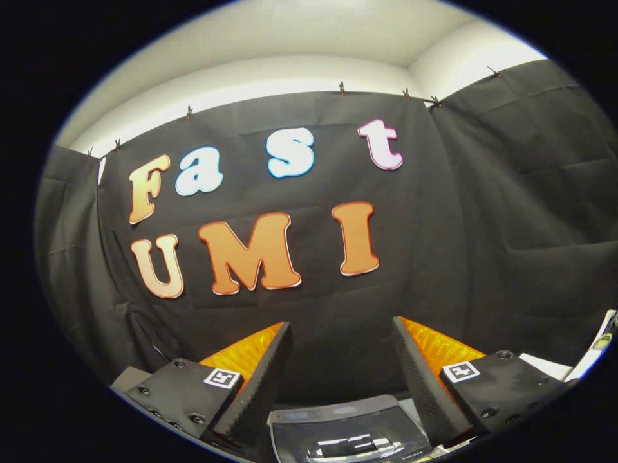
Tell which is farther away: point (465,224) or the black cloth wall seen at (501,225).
point (465,224)
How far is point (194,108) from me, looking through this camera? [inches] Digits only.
32.7
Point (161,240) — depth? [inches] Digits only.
31.3
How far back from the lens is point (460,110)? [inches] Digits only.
30.4
